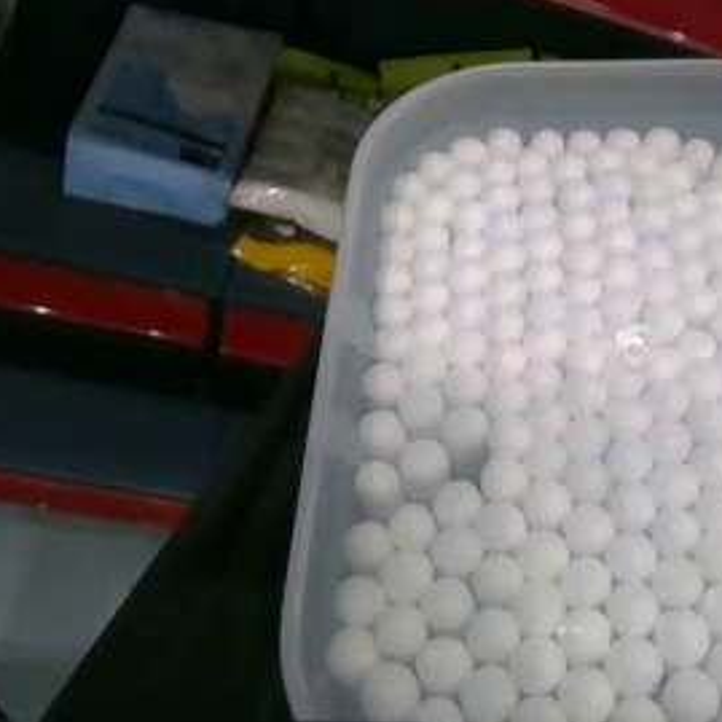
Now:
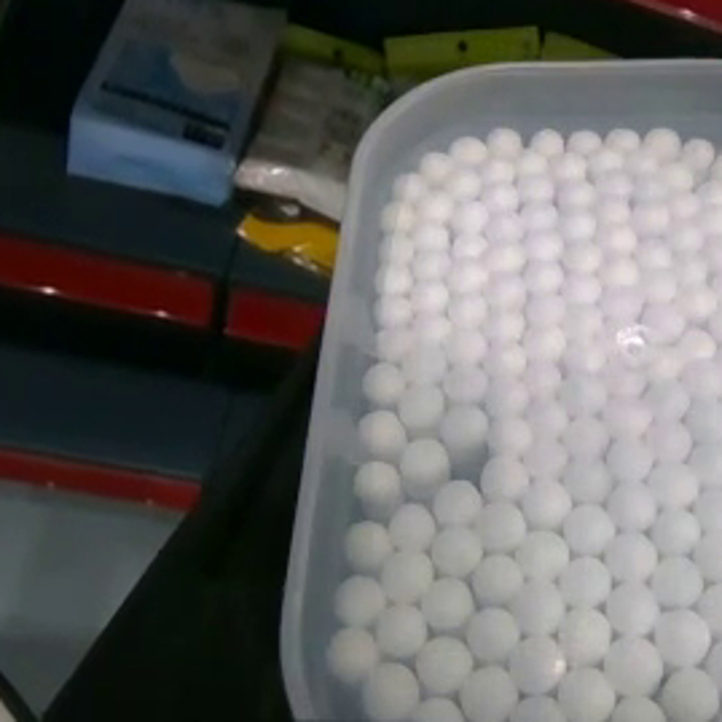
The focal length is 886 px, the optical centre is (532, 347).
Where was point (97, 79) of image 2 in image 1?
[94, 101]
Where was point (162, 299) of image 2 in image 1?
[157, 318]
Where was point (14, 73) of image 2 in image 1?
[11, 95]
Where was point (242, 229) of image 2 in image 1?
[237, 249]
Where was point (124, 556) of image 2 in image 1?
[117, 578]
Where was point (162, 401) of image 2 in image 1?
[155, 421]
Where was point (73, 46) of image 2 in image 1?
[70, 69]
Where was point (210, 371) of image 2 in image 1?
[204, 391]
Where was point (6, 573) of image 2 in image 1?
out of view
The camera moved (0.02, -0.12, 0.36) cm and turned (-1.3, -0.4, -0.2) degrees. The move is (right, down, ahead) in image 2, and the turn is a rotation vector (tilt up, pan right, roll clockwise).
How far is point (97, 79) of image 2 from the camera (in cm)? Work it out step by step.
Match in image 1: (94, 101)
Lens distortion: small
Corrected for the turn = (94, 101) rotated by (1.3, 0.4, 0.2) degrees = (100, 79)
Disparity in x = 100 - 97 = 3 px, too small to triangulate
Depth by eye ≈ 67.7 cm
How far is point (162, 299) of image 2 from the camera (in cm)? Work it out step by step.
Match in image 1: (157, 318)
Lens distortion: small
Corrected for the turn = (157, 318) rotated by (1.3, 0.4, 0.2) degrees = (164, 297)
Disparity in x = 164 - 162 = 2 px, too small to triangulate
Depth by eye ≈ 70.0 cm
